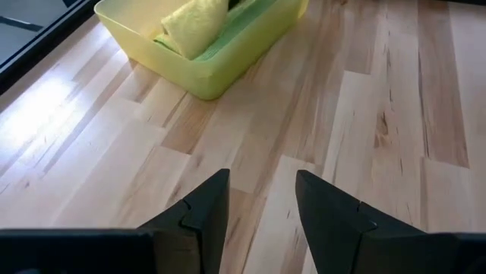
Operator: I'm aiming for the basket located at x=199, y=75: left or right from here?
Robot: Left.
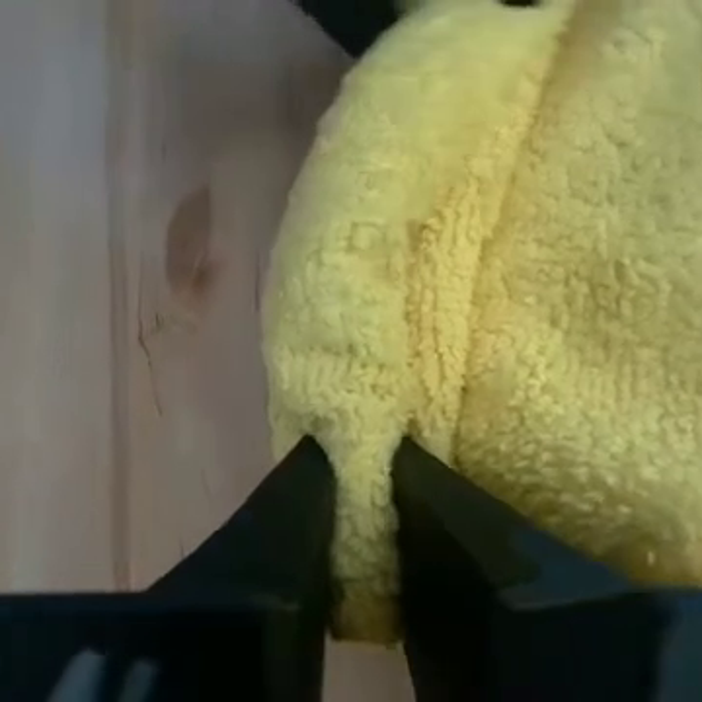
Operator: I'm aiming for the yellow towel located at x=644, y=293: left or right from here?
Robot: Right.
